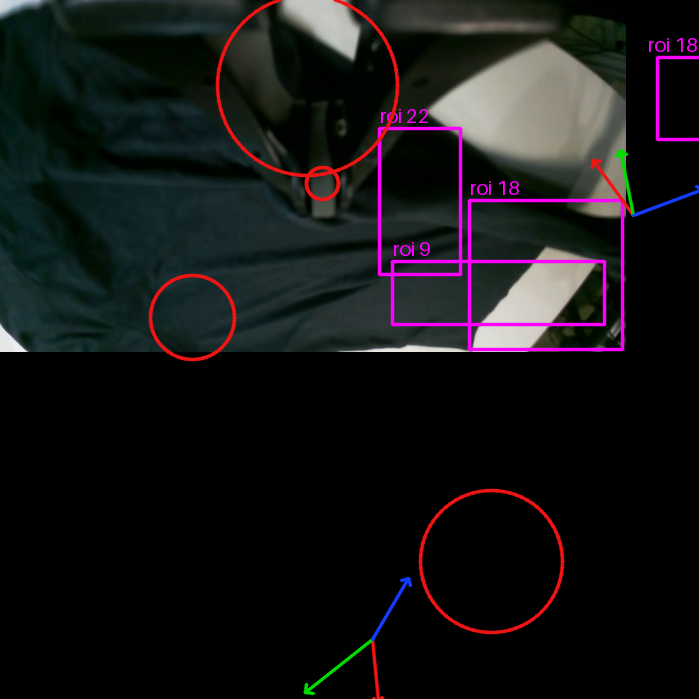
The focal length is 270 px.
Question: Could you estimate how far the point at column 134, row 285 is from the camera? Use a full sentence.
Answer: The estimated depth of the point at column 134, row 285 from the camera is 21.3 cm.

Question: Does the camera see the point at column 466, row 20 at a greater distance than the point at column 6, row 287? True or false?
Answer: false

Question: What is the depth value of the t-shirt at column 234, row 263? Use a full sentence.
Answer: The t-shirt at column 234, row 263 sits 23.2 cm from the camera.

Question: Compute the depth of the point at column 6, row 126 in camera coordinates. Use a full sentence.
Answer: Along the camera's viewing axis, the point at column 6, row 126 is 14.2 cm out.

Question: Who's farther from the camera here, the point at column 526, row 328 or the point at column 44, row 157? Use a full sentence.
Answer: Looking at the point at column 526, row 328 and the point at column 44, row 157, the one further back is the point at column 526, row 328.

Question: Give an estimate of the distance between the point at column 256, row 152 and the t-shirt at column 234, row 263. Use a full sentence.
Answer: distance from the point at column 256, row 152 to the t-shirt at column 234, row 263 is roughly 18.0 cm

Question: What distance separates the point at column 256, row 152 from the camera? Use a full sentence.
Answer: The depth at the point at column 256, row 152 is 8.0 cm.

